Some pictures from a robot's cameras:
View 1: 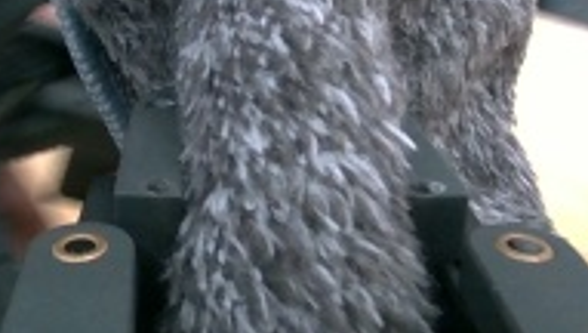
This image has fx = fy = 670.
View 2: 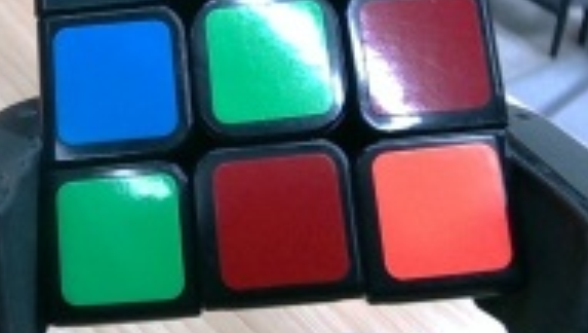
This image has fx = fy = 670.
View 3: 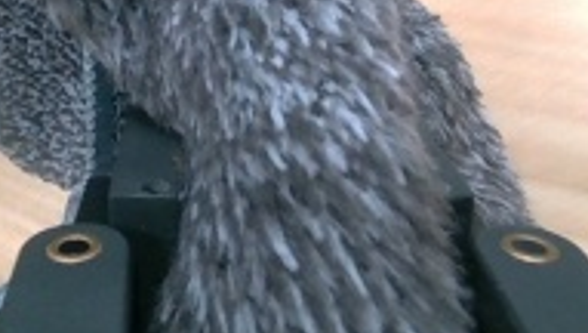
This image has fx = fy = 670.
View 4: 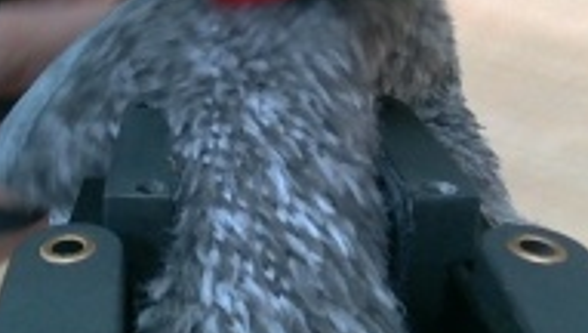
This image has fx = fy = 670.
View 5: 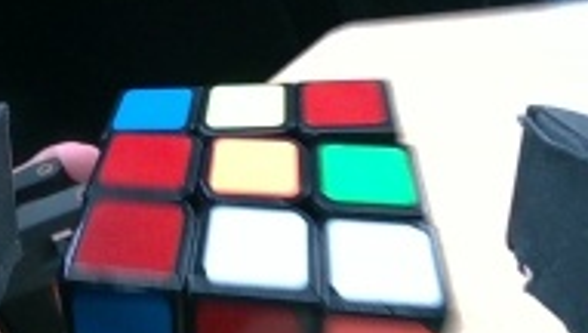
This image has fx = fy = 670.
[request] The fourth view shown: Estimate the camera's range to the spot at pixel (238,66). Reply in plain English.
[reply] About 84mm from the camera.
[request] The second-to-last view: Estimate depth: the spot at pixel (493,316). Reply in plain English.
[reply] Depth: 69mm.
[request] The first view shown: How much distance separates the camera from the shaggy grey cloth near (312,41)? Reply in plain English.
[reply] Looks like 75mm.
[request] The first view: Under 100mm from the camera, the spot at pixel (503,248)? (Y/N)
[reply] Y
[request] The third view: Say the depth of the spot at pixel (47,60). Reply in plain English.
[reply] Roughly 124mm from the viewpoint.
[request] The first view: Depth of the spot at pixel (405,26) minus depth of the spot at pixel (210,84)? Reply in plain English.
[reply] Looks like 20mm.
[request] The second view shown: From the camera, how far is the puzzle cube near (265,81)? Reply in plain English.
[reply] Somewhere near 84mm.
